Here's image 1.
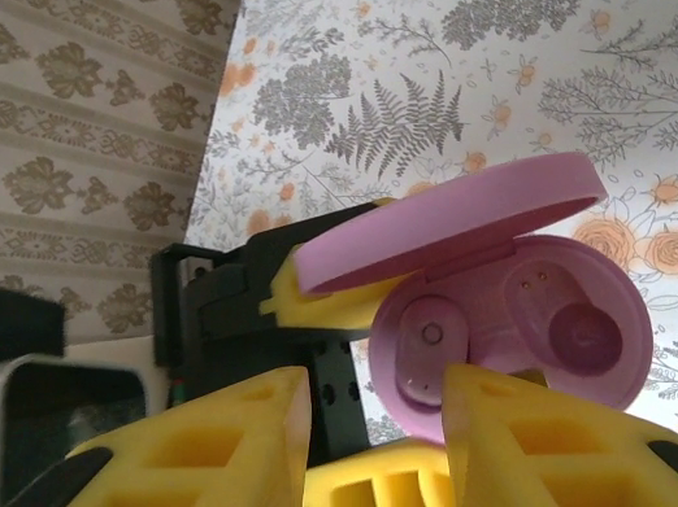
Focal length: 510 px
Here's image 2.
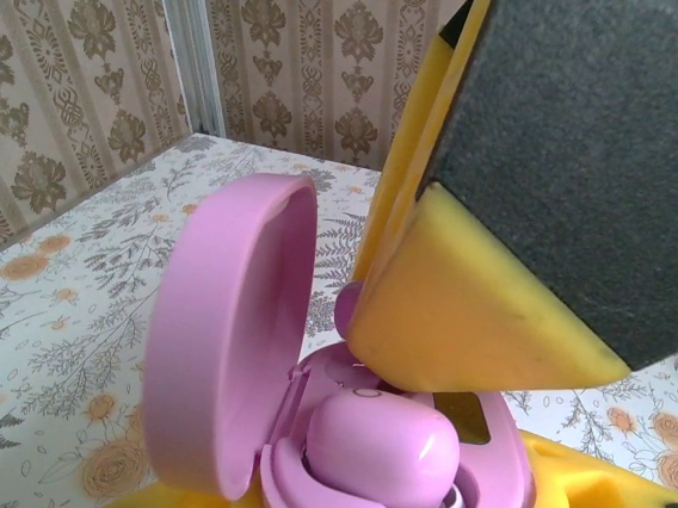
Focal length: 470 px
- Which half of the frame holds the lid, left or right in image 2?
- Left.
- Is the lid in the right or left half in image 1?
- Right.
